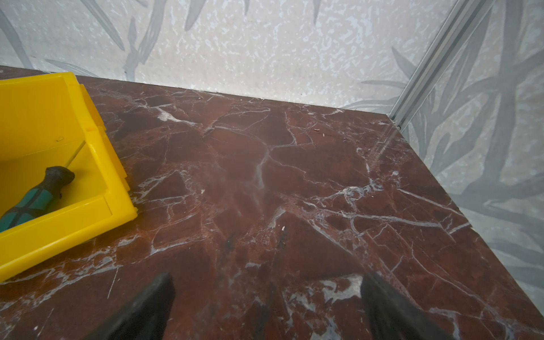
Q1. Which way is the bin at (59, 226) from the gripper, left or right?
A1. left

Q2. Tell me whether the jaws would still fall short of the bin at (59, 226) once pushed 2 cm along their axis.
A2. yes

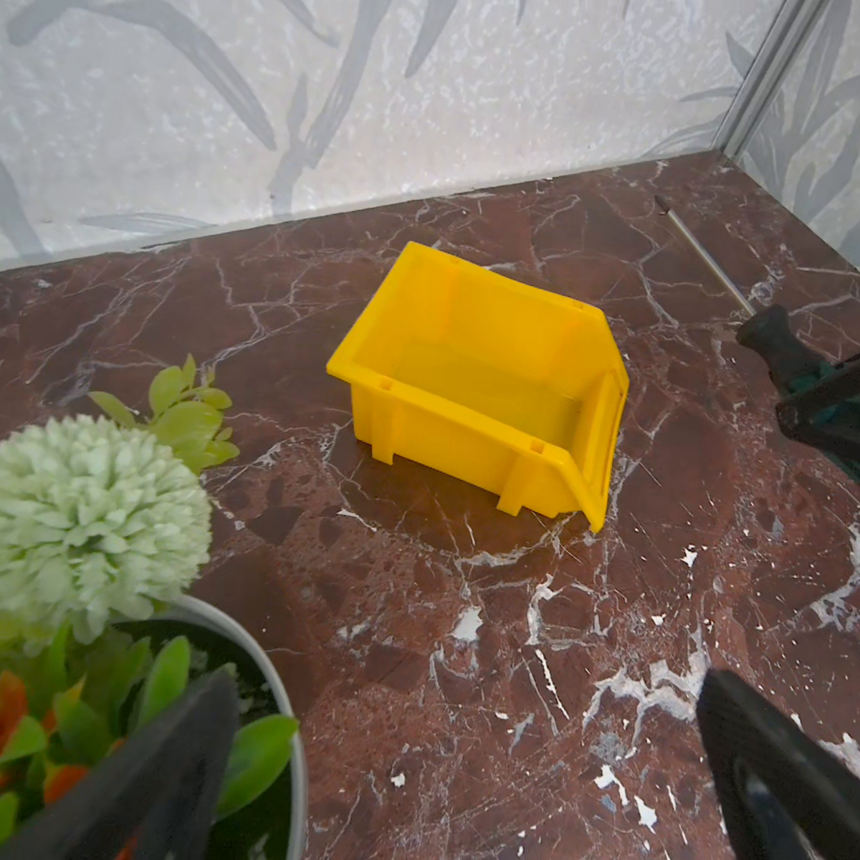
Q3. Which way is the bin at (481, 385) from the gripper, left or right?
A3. right

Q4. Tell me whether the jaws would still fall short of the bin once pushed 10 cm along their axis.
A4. yes

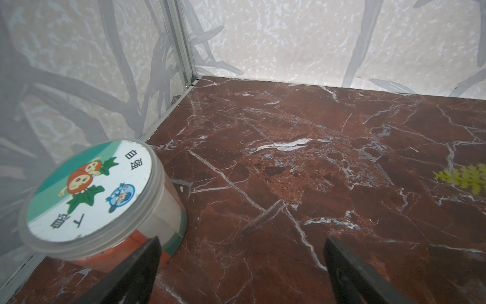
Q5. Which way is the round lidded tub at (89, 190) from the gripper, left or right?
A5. left

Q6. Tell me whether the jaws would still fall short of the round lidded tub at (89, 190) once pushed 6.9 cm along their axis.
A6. no

